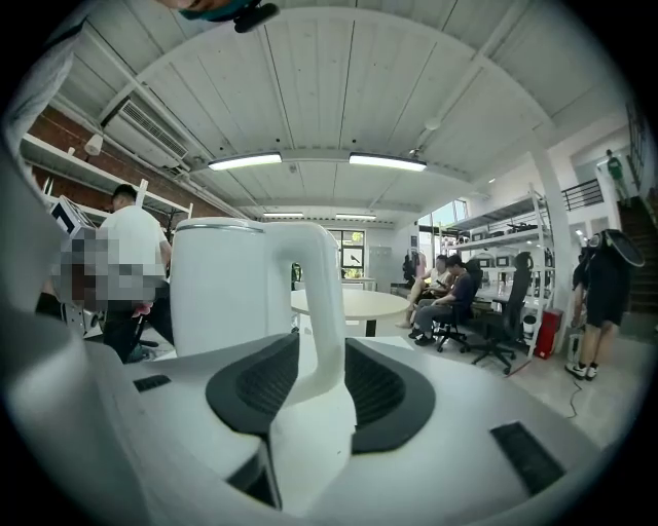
measured depth of pixel 391,208 - 375 cm
pixel 291,214 distance from lens - 411 cm
straight-line distance pixel 291,214 to pixel 348,212 - 156 cm
pixel 408,256 depth estimate - 481 cm
